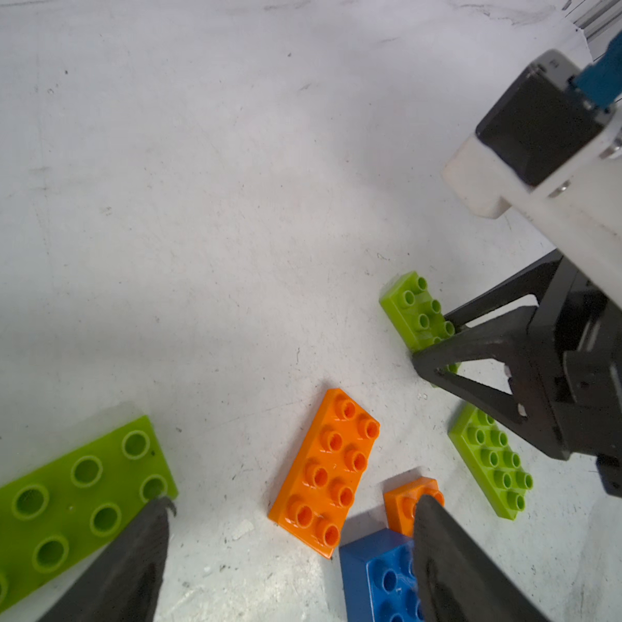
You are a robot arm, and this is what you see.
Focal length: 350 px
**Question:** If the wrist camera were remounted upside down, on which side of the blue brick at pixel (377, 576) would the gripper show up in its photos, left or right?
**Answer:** right

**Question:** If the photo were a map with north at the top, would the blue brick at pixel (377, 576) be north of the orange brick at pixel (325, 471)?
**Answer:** no

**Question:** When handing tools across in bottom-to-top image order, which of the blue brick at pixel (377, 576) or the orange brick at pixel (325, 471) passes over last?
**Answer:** the orange brick

